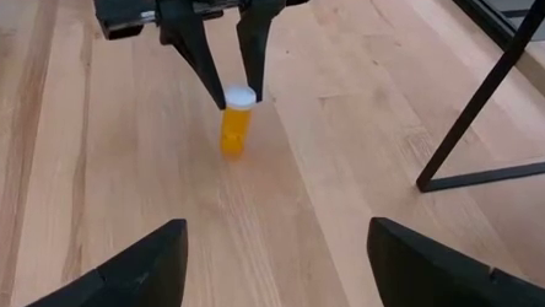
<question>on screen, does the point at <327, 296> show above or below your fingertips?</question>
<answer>below</answer>
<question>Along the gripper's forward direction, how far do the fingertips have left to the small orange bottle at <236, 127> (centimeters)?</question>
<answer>about 23 centimeters</answer>
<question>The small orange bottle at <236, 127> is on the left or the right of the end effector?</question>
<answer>left</answer>
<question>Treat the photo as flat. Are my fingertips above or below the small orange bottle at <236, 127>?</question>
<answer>below</answer>
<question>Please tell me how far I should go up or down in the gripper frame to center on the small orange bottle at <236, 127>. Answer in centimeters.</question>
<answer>3 centimeters down</answer>
